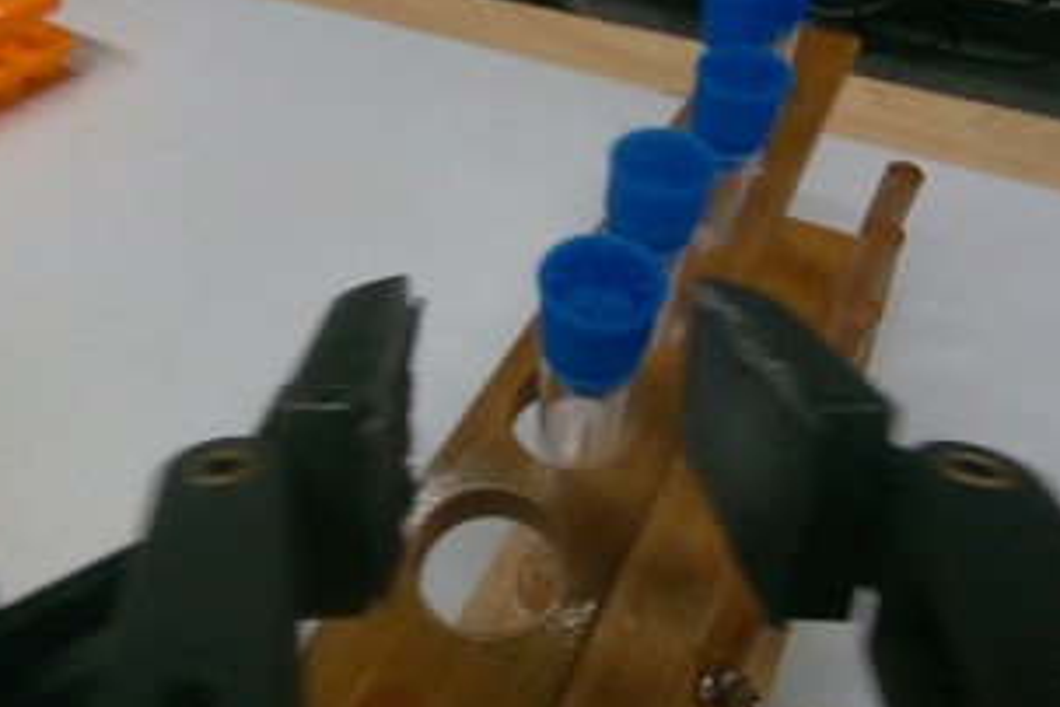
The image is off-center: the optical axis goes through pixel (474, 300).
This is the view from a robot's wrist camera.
**Output the position of the blue-capped test tube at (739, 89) relative to the camera: x, y, z in inches, axes x right, y down, z forward.**
(1.9, -1.5, 5.5)

